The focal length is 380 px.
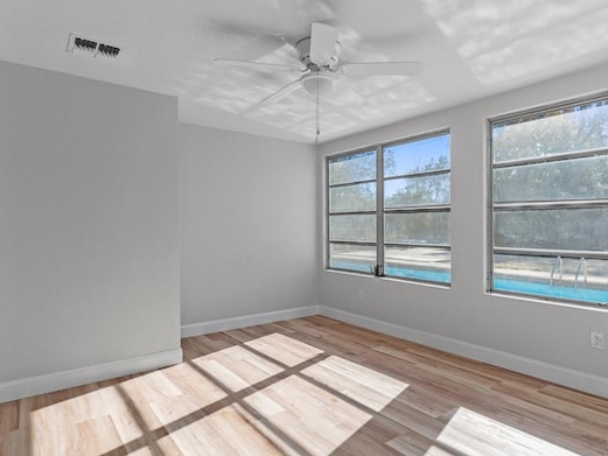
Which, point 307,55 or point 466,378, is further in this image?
point 466,378

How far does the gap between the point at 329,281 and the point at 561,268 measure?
3072 millimetres

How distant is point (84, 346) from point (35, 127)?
182cm

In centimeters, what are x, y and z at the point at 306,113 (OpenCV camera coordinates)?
(3, -126, 421)

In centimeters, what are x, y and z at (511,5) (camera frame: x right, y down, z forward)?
(116, -124, 207)

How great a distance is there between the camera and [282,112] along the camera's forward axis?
4153 millimetres

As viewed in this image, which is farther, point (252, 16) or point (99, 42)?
point (99, 42)

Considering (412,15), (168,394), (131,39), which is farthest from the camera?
(168,394)

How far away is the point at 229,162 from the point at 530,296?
3689 millimetres

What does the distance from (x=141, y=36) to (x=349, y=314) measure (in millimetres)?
3954

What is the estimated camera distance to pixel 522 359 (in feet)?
10.9

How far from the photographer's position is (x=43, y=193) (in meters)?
3.17

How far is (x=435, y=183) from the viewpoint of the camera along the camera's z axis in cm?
424

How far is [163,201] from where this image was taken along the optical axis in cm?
371

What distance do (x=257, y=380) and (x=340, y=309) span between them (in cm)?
228

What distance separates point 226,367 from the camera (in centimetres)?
361

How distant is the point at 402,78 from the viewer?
3177 mm

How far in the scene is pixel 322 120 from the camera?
450cm

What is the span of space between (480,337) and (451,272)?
70 cm

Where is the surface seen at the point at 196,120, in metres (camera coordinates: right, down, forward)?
(-1.24, -1.25, 4.54)

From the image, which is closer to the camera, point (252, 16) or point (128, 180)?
point (252, 16)

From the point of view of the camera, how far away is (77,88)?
331 centimetres

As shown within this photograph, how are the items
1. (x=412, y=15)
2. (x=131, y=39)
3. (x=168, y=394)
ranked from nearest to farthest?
(x=412, y=15) → (x=131, y=39) → (x=168, y=394)
